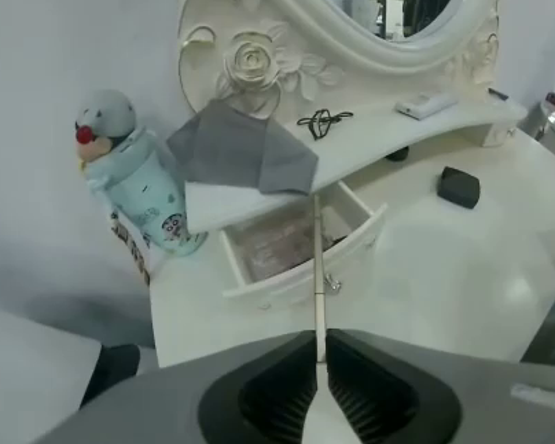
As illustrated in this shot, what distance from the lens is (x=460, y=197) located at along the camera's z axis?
23.8 centimetres

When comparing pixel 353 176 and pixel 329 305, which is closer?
pixel 329 305

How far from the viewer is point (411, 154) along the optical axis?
0.343 metres

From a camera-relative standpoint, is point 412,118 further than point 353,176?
No

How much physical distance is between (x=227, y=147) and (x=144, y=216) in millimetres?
121

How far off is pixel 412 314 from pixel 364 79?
0.332 meters

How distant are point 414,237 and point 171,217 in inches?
12.23

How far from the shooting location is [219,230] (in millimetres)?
213

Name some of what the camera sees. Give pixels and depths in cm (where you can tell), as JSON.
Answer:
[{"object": "open drawer", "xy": [282, 283], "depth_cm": 17.1}, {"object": "crumpled grey cloth", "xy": [241, 147], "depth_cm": 22.0}, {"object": "thin pale stick", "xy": [316, 257]}, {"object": "pale blue figurine bottle", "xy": [131, 180], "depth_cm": 19.7}]

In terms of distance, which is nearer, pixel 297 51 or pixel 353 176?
pixel 297 51

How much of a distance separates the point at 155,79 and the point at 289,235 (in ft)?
0.770

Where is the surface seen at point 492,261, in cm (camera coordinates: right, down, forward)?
(27.9, 5.1, 18.3)

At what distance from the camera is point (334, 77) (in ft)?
0.845

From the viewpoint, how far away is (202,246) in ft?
0.987

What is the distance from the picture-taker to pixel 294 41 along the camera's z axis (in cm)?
21.0

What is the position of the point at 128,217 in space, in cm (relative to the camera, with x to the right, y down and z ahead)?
(-17.0, -0.6, 21.9)

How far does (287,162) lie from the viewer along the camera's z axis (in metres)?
0.208

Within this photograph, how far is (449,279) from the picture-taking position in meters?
0.191
